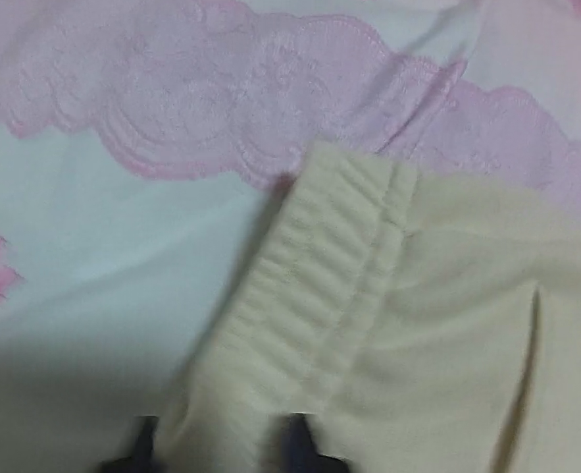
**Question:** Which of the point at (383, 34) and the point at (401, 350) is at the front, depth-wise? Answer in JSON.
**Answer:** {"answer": "point at (401, 350)"}

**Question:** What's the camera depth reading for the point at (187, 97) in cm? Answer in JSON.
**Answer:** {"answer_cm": 17.4}

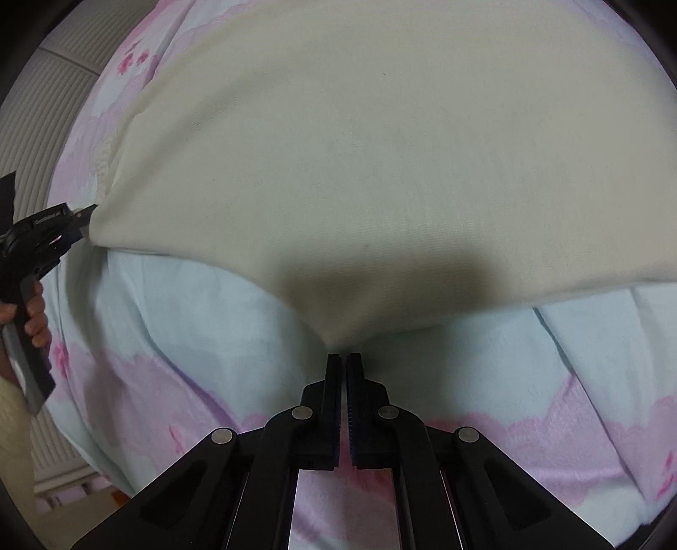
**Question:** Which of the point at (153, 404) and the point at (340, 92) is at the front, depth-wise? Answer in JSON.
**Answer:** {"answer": "point at (340, 92)"}

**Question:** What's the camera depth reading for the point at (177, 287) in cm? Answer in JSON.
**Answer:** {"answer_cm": 14.8}

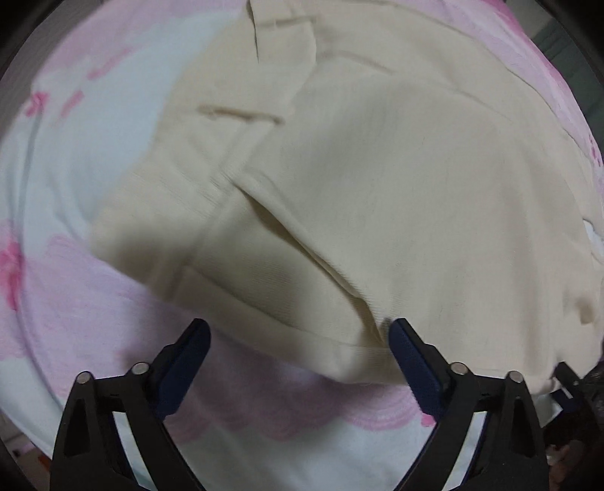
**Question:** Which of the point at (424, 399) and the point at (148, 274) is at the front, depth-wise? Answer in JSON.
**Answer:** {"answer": "point at (424, 399)"}

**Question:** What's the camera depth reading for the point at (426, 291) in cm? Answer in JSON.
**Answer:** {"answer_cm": 11.0}

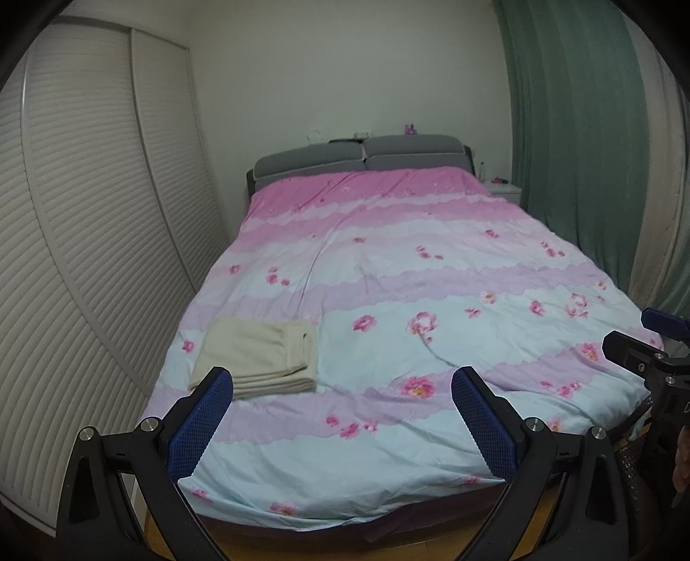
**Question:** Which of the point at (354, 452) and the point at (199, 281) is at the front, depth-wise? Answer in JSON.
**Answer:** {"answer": "point at (354, 452)"}

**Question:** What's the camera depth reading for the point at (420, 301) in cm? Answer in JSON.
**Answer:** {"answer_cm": 74.7}

